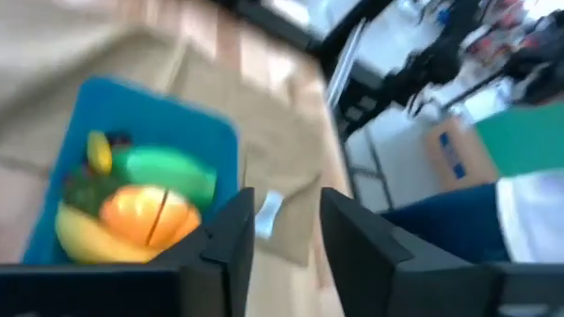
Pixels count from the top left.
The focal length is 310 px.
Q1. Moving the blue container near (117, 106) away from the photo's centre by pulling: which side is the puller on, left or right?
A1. Left.

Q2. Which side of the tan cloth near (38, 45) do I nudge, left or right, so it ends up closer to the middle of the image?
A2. Left.

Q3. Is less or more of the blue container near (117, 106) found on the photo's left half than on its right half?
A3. More.

